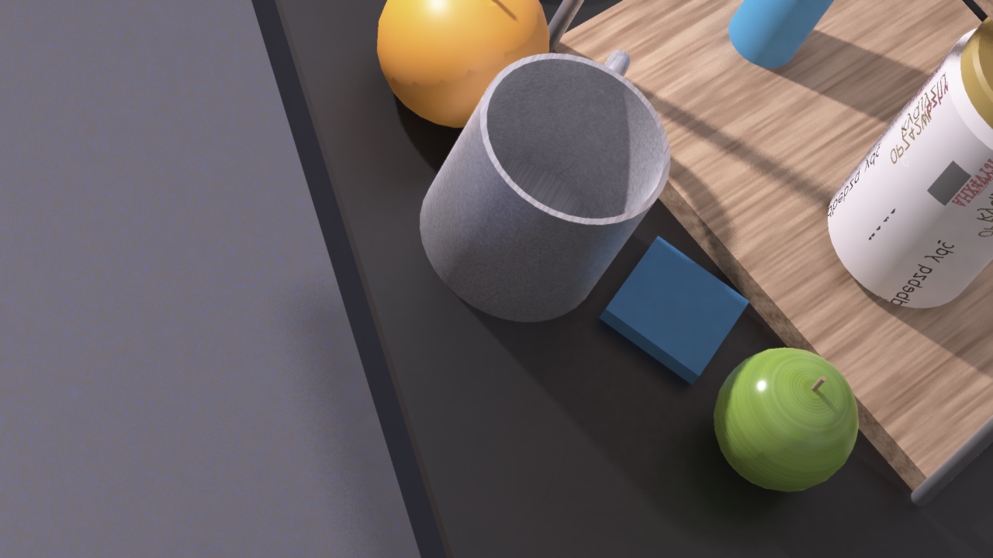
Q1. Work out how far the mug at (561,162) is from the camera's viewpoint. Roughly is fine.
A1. 1.3 metres

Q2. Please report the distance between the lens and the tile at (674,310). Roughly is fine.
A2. 1.2 metres

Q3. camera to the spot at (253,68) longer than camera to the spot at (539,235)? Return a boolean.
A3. true

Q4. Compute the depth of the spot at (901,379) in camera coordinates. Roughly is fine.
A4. 1.3 metres

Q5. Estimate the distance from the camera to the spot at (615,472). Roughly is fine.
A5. 1.2 metres

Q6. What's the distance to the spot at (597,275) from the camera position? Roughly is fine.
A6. 1.2 metres

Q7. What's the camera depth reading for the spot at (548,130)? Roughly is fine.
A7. 1.2 metres

